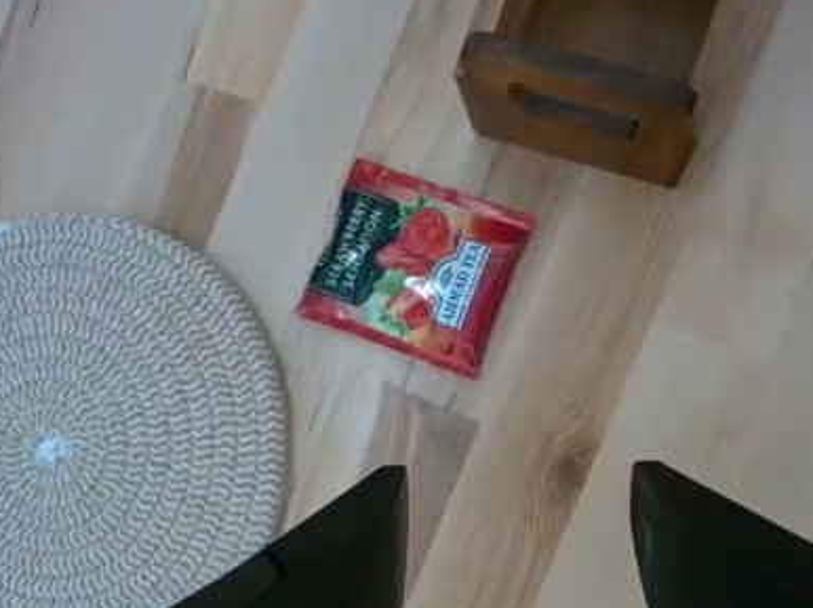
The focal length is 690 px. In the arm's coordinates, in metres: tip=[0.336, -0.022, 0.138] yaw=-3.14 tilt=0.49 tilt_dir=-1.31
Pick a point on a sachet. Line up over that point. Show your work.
Sachet: pixel (413, 268)
Where the gripper would land: (542, 477)
Error right in the image: about -0.046 m
Error up in the image: about 0.078 m
Image right, in the arm's axes = (cos(yaw), sin(yaw)) = (cos(-3.14), sin(-3.14)) = (-1.000, -0.002)
Image up, in the arm's axes = (-sin(yaw), cos(yaw)) = (0.002, -1.000)
Move = error right * image right + error up * image up = -0.046 * (-1.000, -0.002) + 0.078 * (0.002, -1.000) = (0.046, -0.078) m
Goal = tip + move = (0.336, -0.022) + (0.046, -0.078) = (0.382, -0.100) m
Distance to move = sqrt(0.046^2 + (-0.078)^2) = 0.091 m
Already lined up (within 0.02 m)? 0.091 >= 0.02, so no
